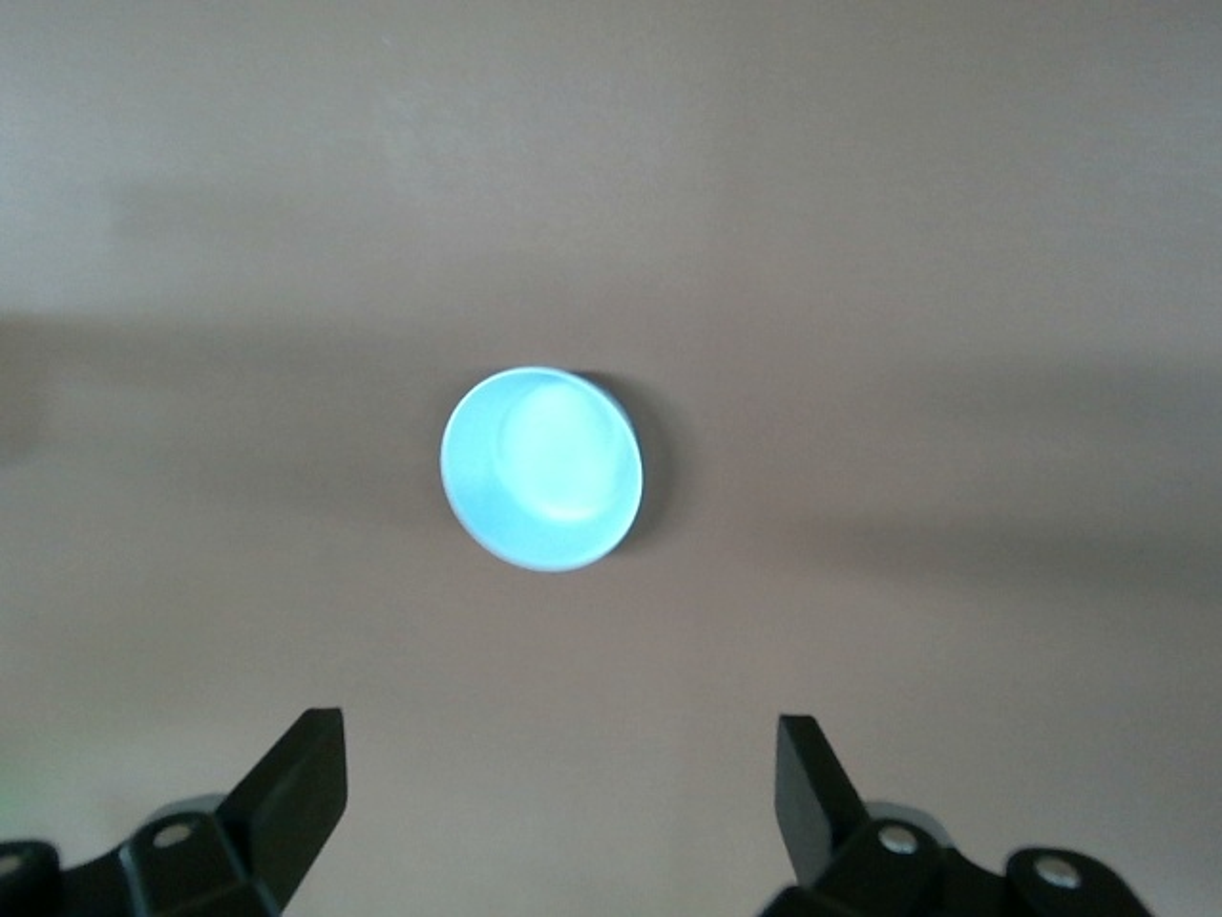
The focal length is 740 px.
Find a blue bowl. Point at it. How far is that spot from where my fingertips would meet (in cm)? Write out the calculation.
Where the fingertips would meet: at (567, 730), depth ≈ 16.4 cm
Blue bowl: at (541, 453), depth ≈ 45.7 cm
Forward = object depth - fingertip depth = 45.7 - 16.4 = 29.3 cm
Right of the fingertips ≈ -3.5 cm
Down from the fingertips ≈ -6.5 cm
Straight-line distance = √(forward² + right² + down²) = √(29.3² + (-3.5)² + (-6.5)²) = 30.2 cm
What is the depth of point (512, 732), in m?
0.53
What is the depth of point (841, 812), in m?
0.11
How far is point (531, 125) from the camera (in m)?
0.41
